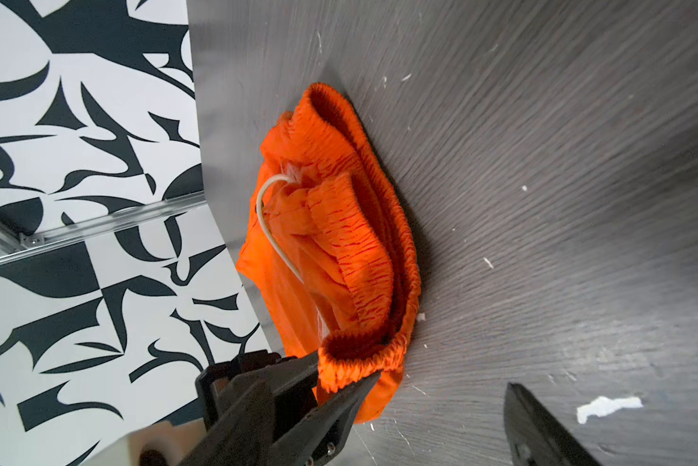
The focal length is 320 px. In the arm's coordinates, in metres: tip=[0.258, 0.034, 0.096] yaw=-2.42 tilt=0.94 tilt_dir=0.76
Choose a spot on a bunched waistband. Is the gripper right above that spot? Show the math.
Bunched waistband: pixel (347, 225)
Going straight down, the gripper lands at: (538, 282)
Gap right in the picture ≈ -0.102 m
Gap up in the picture ≈ -0.009 m (measured parallel to the ground, though from here the point appears above the landing spot)
Picture right, in the arm's axes = (cos(yaw), sin(yaw)) = (cos(-2.42), sin(-2.42)) = (-0.751, -0.661)
Picture up, in the arm's axes = (-sin(yaw), cos(yaw)) = (0.661, -0.751)
Move = gap right × picture right + gap up × picture up = -0.102 × (-0.751, -0.661) + (-0.009) × (0.661, -0.751) = (0.071, 0.074) m
New position = tip + move = (0.258, 0.034) + (0.071, 0.074) = (0.329, 0.108) m
Distance to move = √(0.071² + 0.074²) = 0.103 m
Lined up (within 0.02 m)? 0.103 ≥ 0.02, so no
